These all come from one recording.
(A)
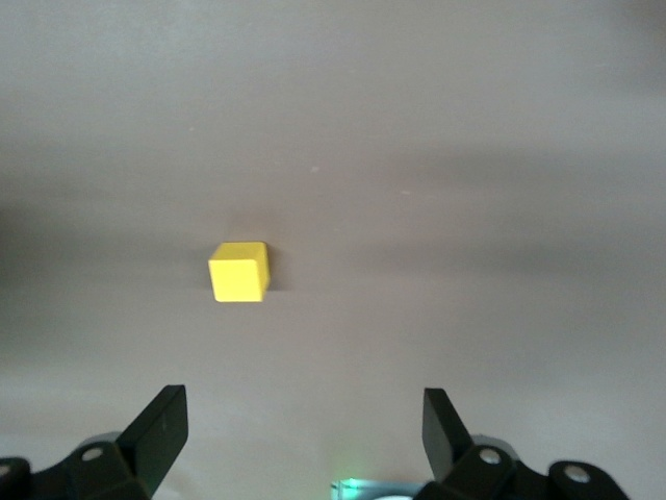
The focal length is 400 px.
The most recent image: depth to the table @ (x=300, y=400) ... 54.1 cm.
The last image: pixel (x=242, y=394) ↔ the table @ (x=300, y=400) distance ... 7.8 cm.
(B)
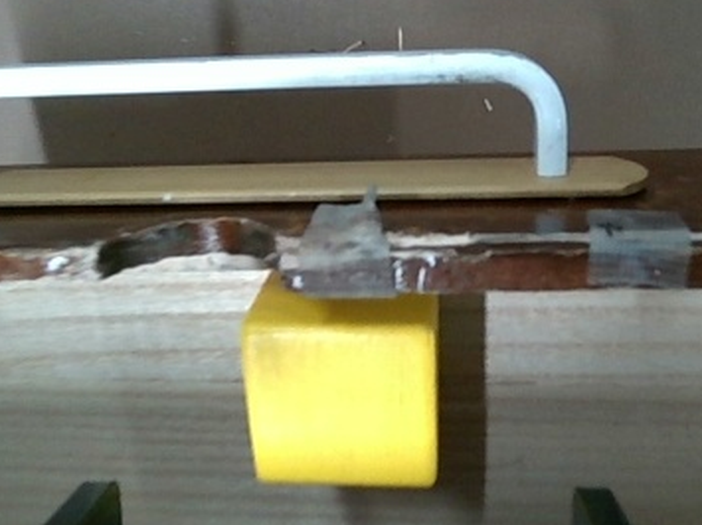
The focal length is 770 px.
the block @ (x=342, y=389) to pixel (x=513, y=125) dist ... 18.4 cm.
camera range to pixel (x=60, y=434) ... 27.5 cm.
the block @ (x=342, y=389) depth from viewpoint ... 19.5 cm.
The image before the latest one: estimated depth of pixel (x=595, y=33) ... 35.6 cm.
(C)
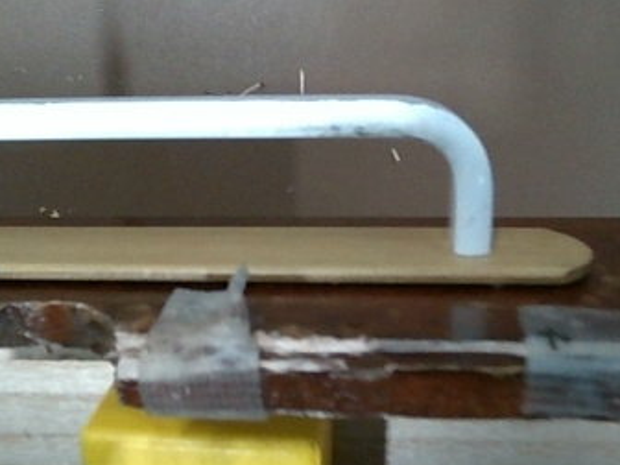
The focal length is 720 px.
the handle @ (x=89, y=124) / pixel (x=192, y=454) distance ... 6.7 cm.
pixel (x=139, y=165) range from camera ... 30.5 cm.
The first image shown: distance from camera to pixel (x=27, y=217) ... 45.1 cm.
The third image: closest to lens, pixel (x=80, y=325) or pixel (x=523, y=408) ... Pixel (x=523, y=408).
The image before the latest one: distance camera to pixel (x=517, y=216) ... 16.8 cm.
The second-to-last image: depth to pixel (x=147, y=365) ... 25.9 cm.
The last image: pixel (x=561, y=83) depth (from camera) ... 27.7 cm.
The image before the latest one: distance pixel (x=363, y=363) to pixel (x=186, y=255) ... 5.0 cm.
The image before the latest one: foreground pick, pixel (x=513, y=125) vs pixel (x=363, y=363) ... Pixel (x=363, y=363).
